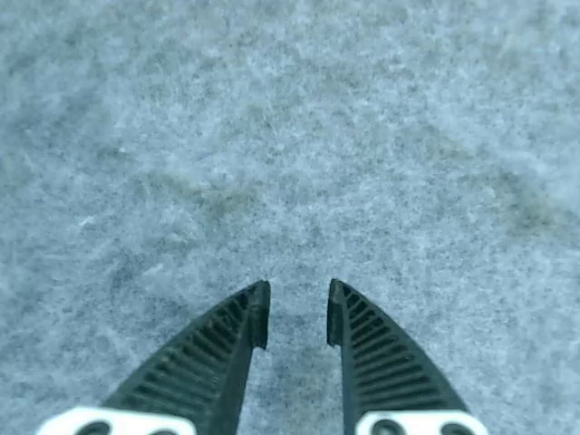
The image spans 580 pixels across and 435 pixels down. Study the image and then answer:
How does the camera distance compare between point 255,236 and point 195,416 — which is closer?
point 195,416

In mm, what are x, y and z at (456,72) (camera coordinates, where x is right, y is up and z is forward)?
(55, 51, 143)

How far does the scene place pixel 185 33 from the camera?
0.491 ft

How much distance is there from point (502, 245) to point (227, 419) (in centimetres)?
10.1

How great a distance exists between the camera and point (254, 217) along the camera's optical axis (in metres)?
0.139

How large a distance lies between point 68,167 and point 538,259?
16.3 centimetres

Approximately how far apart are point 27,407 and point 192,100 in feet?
0.383

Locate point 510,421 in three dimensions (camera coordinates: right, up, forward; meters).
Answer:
(0.066, -0.064, 0.127)

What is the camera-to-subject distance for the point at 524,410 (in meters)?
0.128

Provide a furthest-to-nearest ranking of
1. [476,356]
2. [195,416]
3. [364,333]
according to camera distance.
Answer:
[476,356], [364,333], [195,416]

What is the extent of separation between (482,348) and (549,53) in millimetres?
104

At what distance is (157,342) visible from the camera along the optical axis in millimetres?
135

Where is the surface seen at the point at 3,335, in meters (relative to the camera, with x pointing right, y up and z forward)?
(-0.100, -0.040, 0.137)

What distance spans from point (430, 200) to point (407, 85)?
4.1cm

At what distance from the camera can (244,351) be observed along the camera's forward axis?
102mm

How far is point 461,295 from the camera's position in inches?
5.26

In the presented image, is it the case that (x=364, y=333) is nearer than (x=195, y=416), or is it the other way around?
(x=195, y=416)

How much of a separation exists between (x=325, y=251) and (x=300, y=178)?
0.088 feet

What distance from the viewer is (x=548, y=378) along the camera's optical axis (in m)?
0.129

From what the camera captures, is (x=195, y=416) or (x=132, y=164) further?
(x=132, y=164)

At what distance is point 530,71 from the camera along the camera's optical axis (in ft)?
0.467

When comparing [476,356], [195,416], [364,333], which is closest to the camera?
[195,416]

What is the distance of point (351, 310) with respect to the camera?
10.9cm
